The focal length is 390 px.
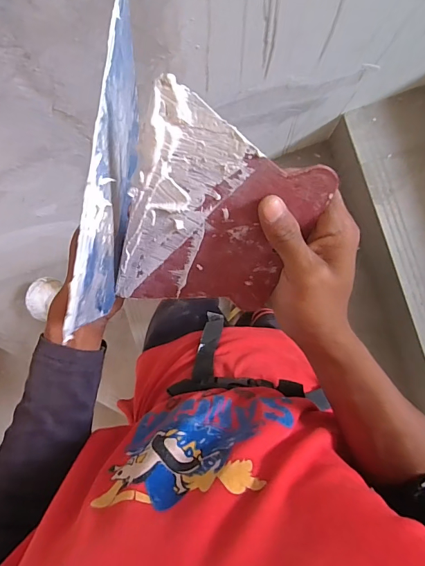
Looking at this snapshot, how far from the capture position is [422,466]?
0.319 meters

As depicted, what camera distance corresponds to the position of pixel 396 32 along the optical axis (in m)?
0.653

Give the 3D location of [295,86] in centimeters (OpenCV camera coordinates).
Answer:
(15.4, -36.4, 72.4)

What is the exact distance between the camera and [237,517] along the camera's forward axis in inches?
8.59

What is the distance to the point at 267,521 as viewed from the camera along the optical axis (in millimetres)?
214

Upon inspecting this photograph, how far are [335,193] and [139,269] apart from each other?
15.2cm

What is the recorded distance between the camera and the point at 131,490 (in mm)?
242

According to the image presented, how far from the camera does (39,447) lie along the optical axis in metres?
0.332

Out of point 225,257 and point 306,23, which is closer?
point 225,257

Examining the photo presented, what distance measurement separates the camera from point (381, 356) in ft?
3.641

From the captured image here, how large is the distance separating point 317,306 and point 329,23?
507mm

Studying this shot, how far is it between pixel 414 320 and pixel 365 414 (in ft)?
2.391

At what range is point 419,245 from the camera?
94.3cm

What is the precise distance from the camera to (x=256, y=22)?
50.7cm

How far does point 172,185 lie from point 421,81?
3.048ft

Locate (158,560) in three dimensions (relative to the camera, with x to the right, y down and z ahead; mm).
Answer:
(-27, 138, 194)

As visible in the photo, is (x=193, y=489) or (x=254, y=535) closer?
(x=254, y=535)

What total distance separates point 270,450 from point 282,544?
0.084 metres

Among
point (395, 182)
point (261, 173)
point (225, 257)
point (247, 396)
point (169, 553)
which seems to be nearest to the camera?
point (169, 553)

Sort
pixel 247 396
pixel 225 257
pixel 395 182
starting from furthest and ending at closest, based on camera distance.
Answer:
1. pixel 395 182
2. pixel 247 396
3. pixel 225 257

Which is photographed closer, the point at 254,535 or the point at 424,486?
the point at 254,535

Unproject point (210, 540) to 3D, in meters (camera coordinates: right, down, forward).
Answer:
(-0.001, 0.135, 0.204)

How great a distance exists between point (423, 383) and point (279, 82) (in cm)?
79.0
